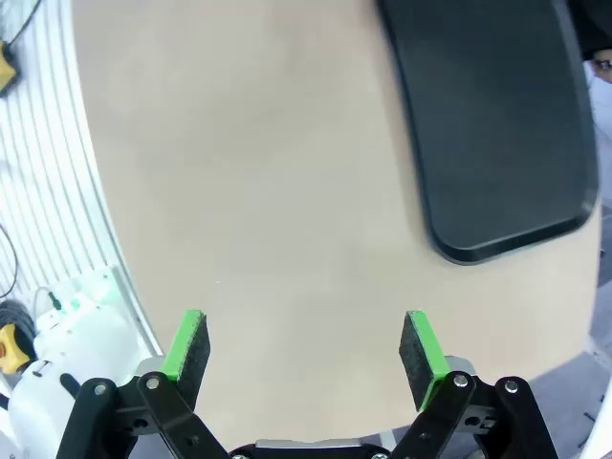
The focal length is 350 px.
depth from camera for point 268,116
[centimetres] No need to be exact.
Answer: About 31 cm
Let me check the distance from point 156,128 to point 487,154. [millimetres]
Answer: About 337 mm
